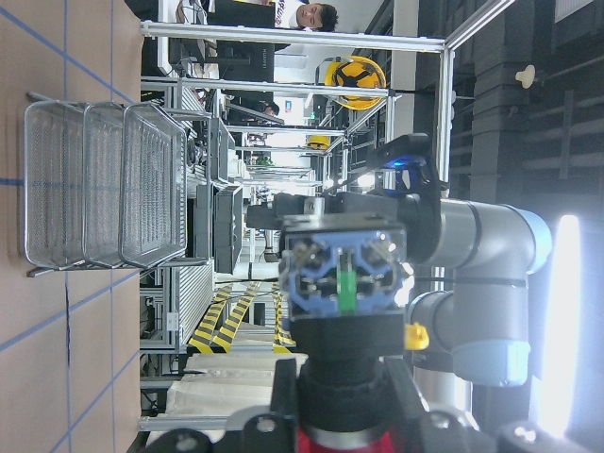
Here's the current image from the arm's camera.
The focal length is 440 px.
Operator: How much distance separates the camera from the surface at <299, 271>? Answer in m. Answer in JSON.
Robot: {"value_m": 0.122}
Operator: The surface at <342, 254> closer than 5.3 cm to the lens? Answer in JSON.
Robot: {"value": false}
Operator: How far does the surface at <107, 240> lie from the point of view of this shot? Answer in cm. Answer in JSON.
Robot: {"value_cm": 76.1}
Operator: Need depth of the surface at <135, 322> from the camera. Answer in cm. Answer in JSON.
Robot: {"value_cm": 128.5}
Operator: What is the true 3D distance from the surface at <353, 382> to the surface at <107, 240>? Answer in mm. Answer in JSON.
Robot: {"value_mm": 731}
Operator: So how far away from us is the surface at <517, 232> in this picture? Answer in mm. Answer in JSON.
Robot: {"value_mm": 486}
